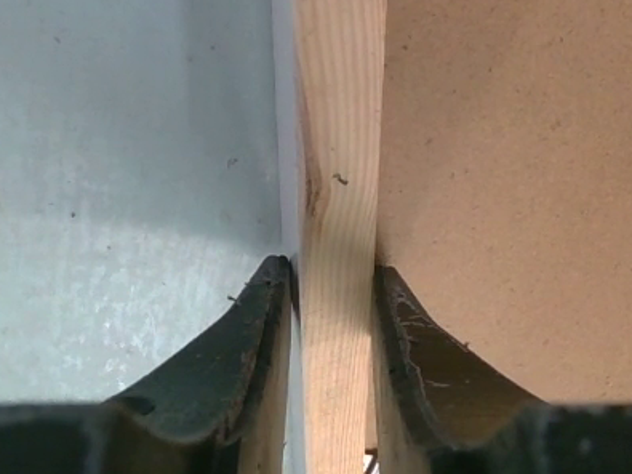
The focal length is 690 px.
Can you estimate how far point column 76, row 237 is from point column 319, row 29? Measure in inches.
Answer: 2.6 in or so.
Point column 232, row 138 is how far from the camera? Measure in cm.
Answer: Approximately 13.4 cm.
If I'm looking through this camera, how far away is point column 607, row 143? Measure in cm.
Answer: Estimated at 14.5 cm.
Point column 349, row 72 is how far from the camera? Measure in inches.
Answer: Roughly 4.8 in from the viewpoint.
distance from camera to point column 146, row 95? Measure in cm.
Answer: Depth: 12.5 cm.
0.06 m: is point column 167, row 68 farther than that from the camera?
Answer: Yes.
